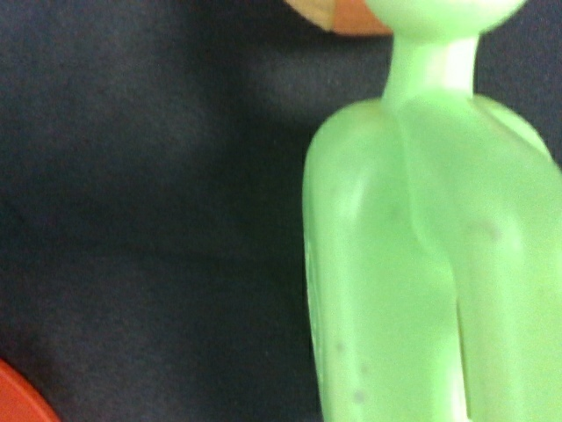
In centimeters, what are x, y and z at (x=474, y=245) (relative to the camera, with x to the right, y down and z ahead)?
(3.0, 0.5, 8.5)

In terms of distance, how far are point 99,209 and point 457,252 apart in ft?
0.484

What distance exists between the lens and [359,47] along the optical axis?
19.9cm

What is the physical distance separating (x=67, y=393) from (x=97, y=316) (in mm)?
30

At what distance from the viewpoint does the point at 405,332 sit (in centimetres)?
11.9

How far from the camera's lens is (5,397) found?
0.198 metres

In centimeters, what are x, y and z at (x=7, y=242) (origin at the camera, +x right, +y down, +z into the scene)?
(-10.2, 1.1, 20.1)

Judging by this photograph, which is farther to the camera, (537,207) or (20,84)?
(20,84)

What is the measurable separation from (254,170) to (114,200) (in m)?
0.053

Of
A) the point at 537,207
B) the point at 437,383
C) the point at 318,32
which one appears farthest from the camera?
the point at 318,32

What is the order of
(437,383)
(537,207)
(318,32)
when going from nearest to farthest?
(537,207), (437,383), (318,32)

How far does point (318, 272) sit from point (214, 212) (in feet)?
0.265

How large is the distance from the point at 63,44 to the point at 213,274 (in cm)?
10.2

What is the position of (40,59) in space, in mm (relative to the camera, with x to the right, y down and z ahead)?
(-90, -57, 200)

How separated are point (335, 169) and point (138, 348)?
0.118 meters

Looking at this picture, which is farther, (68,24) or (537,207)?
(68,24)

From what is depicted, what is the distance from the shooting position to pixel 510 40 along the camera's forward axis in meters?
0.199

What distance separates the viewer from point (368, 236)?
11.9 cm

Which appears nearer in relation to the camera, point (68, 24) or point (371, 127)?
point (371, 127)

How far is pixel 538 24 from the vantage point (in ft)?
0.653

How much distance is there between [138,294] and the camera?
0.200 m

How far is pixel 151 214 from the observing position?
200 mm

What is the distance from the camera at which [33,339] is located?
0.659ft
